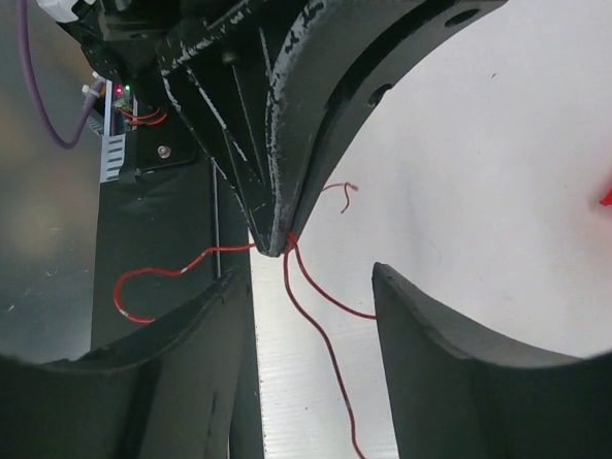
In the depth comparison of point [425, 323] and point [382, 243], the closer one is point [425, 323].
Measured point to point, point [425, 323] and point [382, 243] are 290 mm apart.
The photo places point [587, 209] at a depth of 355 mm.
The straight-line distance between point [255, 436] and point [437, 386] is 319 mm.
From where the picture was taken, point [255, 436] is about 351 mm away.
